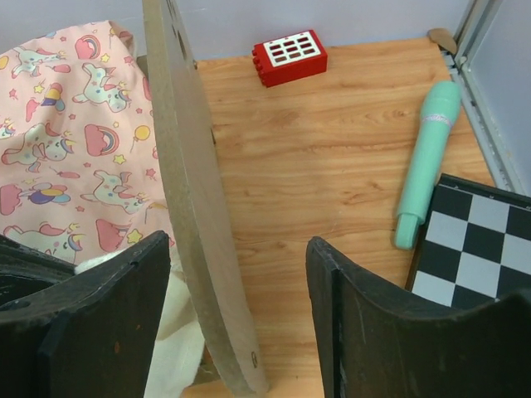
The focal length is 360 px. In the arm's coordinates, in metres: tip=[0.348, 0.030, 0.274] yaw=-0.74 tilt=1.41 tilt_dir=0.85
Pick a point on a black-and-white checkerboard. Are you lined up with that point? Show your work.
Black-and-white checkerboard: pixel (509, 240)
Going straight down, the gripper lands at: (274, 339)
Gap right in the picture ≈ 0.241 m
Gap up in the picture ≈ 0.082 m
Picture right, in the arm's axes = (cos(yaw), sin(yaw)) = (cos(-0.74), sin(-0.74)) = (0.738, -0.674)
Picture up, in the arm's axes = (-sin(yaw), cos(yaw)) = (0.674, 0.738)
Move = gap right · picture right + gap up · picture up = 0.241 · (0.738, -0.674) + 0.082 · (0.674, 0.738) = (0.233, -0.102) m
Target = tip + move = (0.348, 0.030) + (0.233, -0.102) = (0.581, -0.072) m
Distance to move = √(0.233² + (-0.102)²) = 0.254 m
Lined up (within 0.02 m)? 0.254 ≥ 0.02, so no
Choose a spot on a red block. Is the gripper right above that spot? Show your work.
Red block: pixel (289, 56)
Going straight down, the gripper lands at: (274, 339)
Gap right in the picture ≈ 0.038 m
Gap up in the picture ≈ 0.385 m
Picture right, in the arm's axes = (cos(yaw), sin(yaw)) = (cos(-0.74), sin(-0.74)) = (0.738, -0.674)
Picture up, in the arm's axes = (-sin(yaw), cos(yaw)) = (0.674, 0.738)
Move = gap right · picture right + gap up · picture up = 0.038 · (0.738, -0.674) + 0.385 · (0.674, 0.738) = (0.288, 0.259) m
Target = tip + move = (0.348, 0.030) + (0.288, 0.259) = (0.636, 0.289) m
Distance to move = √(0.288² + 0.259²) = 0.387 m
Lined up (within 0.02 m)? 0.387 ≥ 0.02, so no
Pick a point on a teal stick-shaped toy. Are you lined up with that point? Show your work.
Teal stick-shaped toy: pixel (426, 162)
Going straight down, the gripper lands at: (274, 339)
Gap right in the picture ≈ 0.185 m
Gap up in the picture ≈ 0.186 m
Picture right, in the arm's axes = (cos(yaw), sin(yaw)) = (cos(-0.74), sin(-0.74)) = (0.738, -0.674)
Picture up, in the arm's axes = (-sin(yaw), cos(yaw)) = (0.674, 0.738)
Move = gap right · picture right + gap up · picture up = 0.185 · (0.738, -0.674) + 0.186 · (0.674, 0.738) = (0.262, 0.013) m
Target = tip + move = (0.348, 0.030) + (0.262, 0.013) = (0.610, 0.043) m
Distance to move = √(0.262² + 0.013²) = 0.262 m
Lined up (within 0.02 m)? 0.262 ≥ 0.02, so no
